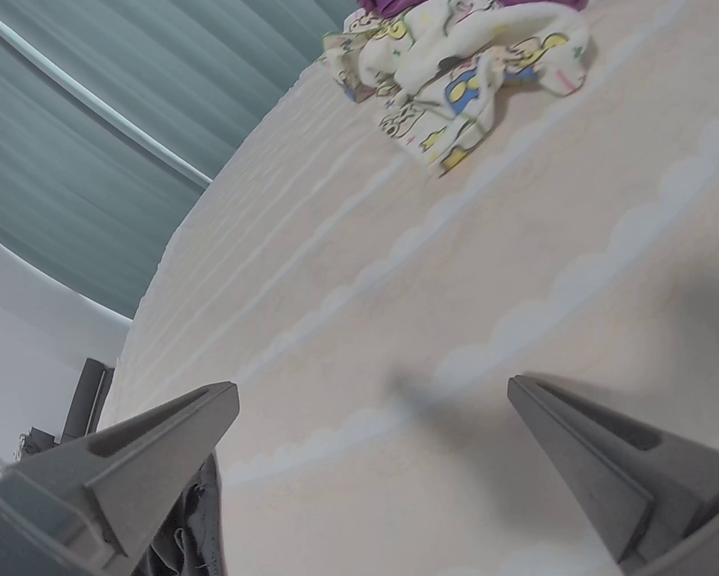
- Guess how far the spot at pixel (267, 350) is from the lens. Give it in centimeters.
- 22.7 centimeters
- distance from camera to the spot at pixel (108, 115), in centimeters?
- 108.9 centimeters
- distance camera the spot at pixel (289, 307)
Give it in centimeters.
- 23.0 centimeters
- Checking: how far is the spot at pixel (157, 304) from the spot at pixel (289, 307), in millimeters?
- 732 millimeters
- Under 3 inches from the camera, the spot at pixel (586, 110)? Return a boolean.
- false
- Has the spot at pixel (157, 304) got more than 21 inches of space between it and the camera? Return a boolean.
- true
